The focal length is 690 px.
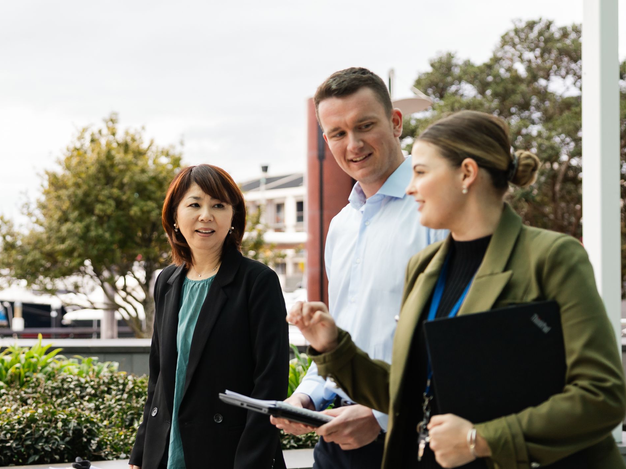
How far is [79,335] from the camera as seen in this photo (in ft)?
81.7

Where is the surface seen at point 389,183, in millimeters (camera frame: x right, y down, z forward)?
(232, -155, 2088)

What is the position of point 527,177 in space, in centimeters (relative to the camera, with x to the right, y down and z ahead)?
(49, -13, 157)

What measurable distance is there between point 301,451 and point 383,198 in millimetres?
2945

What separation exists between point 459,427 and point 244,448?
129 cm

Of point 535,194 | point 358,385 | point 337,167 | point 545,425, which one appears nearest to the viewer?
point 545,425

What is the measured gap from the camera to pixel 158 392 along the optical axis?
108 inches

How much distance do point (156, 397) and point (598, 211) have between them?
305 cm

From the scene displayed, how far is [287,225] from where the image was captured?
53.6 metres

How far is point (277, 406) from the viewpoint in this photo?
1683mm

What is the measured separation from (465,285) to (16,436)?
4055 mm

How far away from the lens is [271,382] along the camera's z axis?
2.54 metres

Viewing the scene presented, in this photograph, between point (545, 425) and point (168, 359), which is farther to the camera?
point (168, 359)

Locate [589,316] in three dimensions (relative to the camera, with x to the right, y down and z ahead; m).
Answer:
(0.54, 0.16, 1.35)

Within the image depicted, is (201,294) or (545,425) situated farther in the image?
(201,294)

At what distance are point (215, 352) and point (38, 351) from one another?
5.06m

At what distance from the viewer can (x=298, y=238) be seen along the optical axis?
3545 cm

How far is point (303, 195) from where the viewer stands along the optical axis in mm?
54103

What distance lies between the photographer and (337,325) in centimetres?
186

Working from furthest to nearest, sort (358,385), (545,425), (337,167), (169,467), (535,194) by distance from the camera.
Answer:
(535,194), (337,167), (169,467), (358,385), (545,425)

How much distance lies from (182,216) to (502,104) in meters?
22.0

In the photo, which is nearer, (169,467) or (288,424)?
(288,424)

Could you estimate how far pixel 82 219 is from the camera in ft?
46.4
